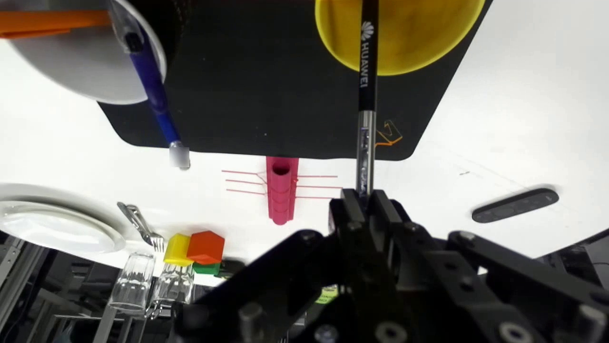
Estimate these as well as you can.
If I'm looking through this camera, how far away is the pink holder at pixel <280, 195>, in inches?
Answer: 19.2 inches
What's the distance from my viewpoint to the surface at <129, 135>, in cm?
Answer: 43.4 centimeters
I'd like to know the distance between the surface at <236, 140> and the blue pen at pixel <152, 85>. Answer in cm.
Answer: 22.7 centimeters
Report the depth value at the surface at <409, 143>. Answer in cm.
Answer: 41.8 centimeters
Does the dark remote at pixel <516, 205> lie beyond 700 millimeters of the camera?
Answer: no
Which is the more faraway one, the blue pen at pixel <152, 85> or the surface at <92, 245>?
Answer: the surface at <92, 245>
